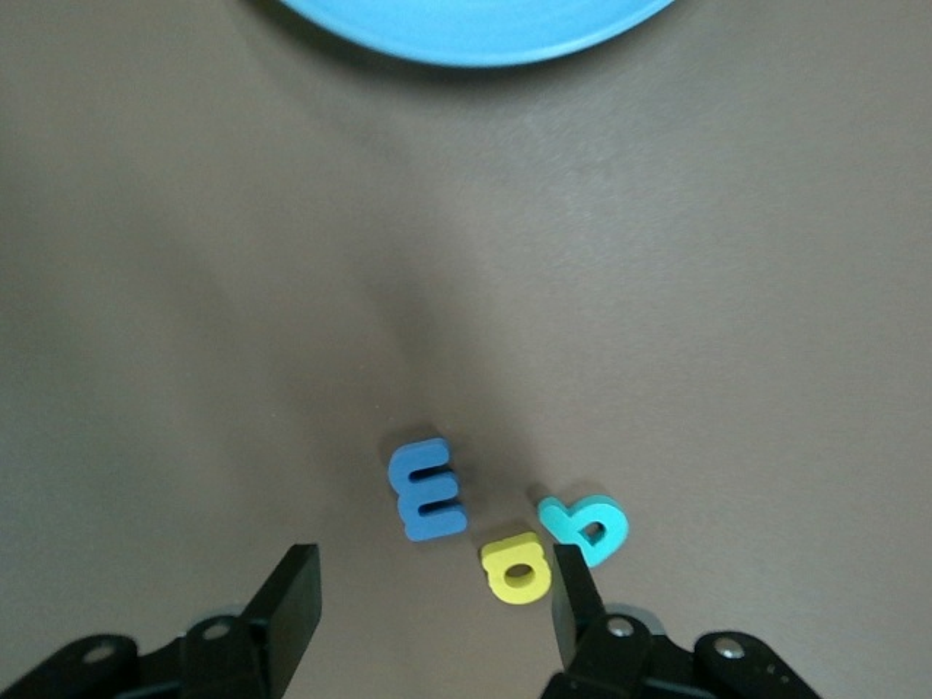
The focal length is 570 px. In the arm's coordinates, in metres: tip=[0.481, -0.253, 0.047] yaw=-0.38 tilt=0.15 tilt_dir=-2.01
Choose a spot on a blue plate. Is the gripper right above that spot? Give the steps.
Blue plate: at (444, 32)
Spot straight below the gripper: (443, 494)
Gap right in the image ≈ 0.006 m
Gap up in the image ≈ 0.153 m
Image right, in the arm's axes = (cos(yaw), sin(yaw)) = (cos(-0.38), sin(-0.38)) = (0.929, -0.371)
Image up, in the arm's axes = (-sin(yaw), cos(yaw)) = (0.371, 0.929)
Move = gap right × image right + gap up × image up = 0.006 × (0.929, -0.371) + 0.153 × (0.371, 0.929) = (0.062, 0.140) m
New position = tip + move = (0.481, -0.253) + (0.062, 0.140) = (0.543, -0.113) m
Distance to move = √(0.062² + 0.140²) = 0.153 m
Lined up (within 0.02 m)? 0.153 ≥ 0.02, so no
